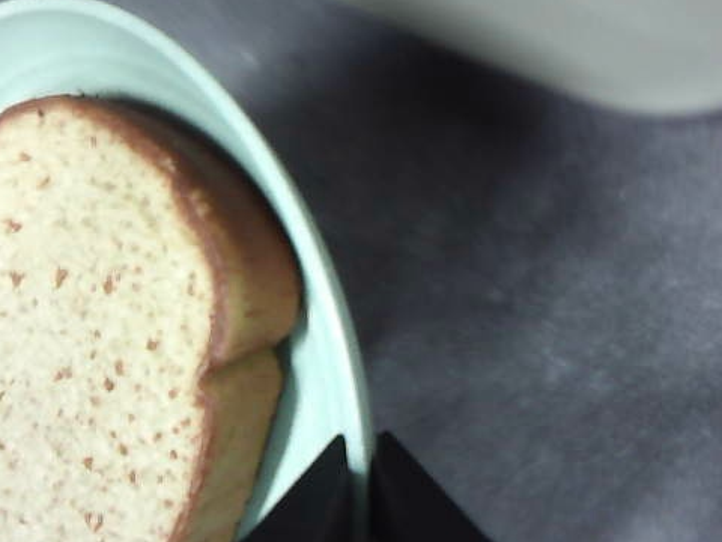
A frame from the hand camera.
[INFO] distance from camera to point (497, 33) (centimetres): 18.5
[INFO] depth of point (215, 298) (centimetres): 13.0
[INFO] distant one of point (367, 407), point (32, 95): point (32, 95)
